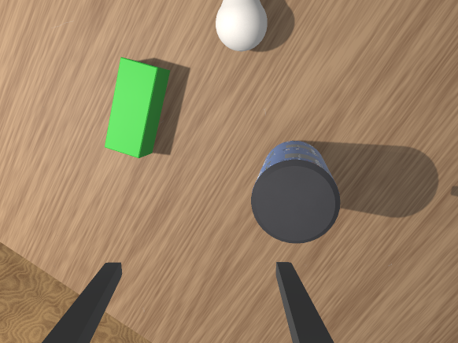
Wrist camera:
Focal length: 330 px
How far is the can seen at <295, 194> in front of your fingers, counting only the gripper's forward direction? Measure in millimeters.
104

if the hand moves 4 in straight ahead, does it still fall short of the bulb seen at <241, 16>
Yes.

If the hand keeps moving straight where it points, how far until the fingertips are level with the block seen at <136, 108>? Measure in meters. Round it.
0.22

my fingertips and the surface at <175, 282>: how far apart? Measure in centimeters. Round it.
30

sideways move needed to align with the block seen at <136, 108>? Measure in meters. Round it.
left 0.08

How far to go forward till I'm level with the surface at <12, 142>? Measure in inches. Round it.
12

